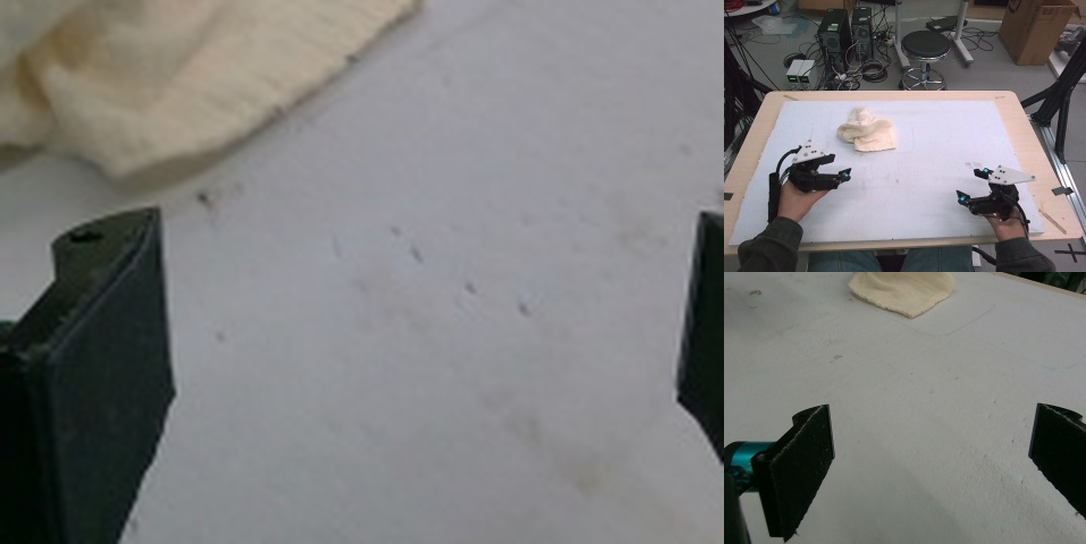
[request] Work out how far the spot at (596, 479) is from the camera's viewpoint. Give it in cm.
[reply] The depth is 19.1 cm.
[request] What's the camera's distance to the spot at (212, 463)? Give it in cm.
[reply] That's 18.6 cm.
[request] Report the depth value at the spot at (506, 408). Give it in cm.
[reply] 19.9 cm or so.
